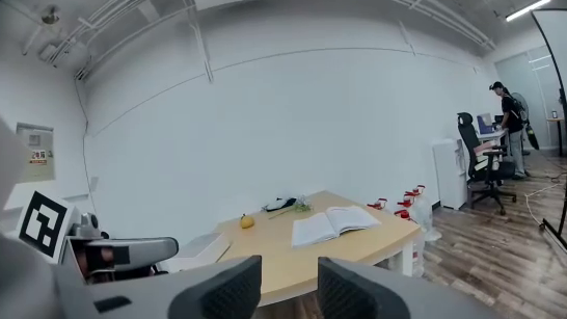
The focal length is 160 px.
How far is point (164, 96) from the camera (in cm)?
113.0
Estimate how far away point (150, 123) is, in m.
1.125
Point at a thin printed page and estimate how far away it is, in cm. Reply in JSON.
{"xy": [316, 230], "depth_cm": 64.7}
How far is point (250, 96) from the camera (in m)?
1.264
